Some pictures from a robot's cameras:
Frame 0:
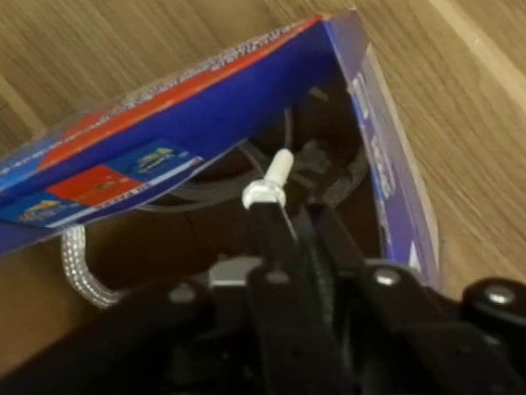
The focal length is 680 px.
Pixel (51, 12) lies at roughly 0.473 metres from the camera.
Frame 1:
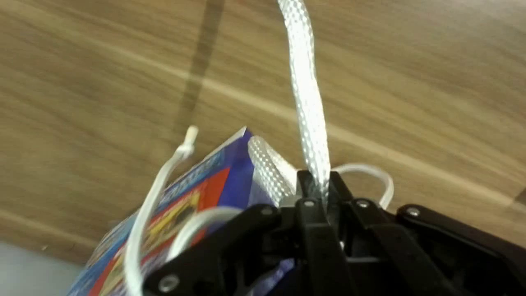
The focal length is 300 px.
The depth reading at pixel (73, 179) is 0.374 metres.
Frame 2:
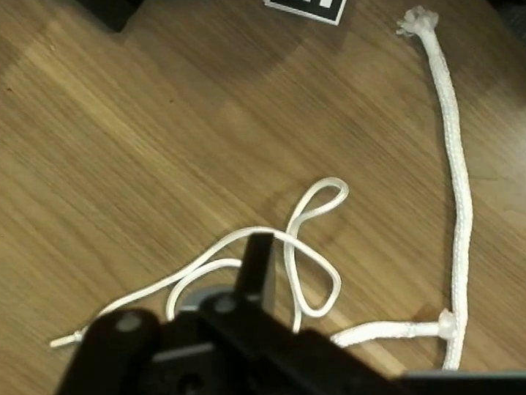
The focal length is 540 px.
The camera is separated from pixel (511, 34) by 0.435 metres.
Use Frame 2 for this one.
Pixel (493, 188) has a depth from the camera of 0.461 metres.
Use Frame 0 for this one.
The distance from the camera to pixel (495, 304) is 0.126 metres.
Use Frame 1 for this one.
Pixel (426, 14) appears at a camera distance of 0.274 metres.
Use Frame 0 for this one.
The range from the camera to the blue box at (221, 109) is 0.253 metres.
